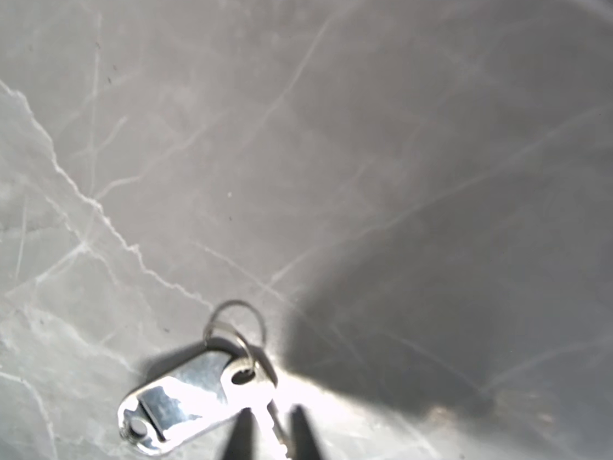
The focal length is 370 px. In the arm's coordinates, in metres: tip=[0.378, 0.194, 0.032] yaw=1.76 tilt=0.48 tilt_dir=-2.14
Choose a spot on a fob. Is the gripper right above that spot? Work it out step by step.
Fob: at (180, 403)
Spot straight below the gripper: (285, 386)
Gap right in the image ≈ -0.033 m
Gap up in the image ≈ -0.010 m
Image right, in the arm's axes = (cos(yaw), sin(yaw)) = (cos(1.76), sin(1.76)) = (-0.188, 0.982)
Image up, in the arm's axes = (-sin(yaw), cos(yaw)) = (-0.982, -0.188)
Move = gap right × image right + gap up × image up = -0.033 × (-0.188, 0.982) + (-0.010) × (-0.982, -0.188) = (0.016, -0.031) m
Target = tip + move = (0.378, 0.194) + (0.016, -0.031) = (0.394, 0.163) m
Length of the move = √(0.016² + (-0.031)²) = 0.035 m
Lined up (within 0.02 m)? 0.035 ≥ 0.02, so no
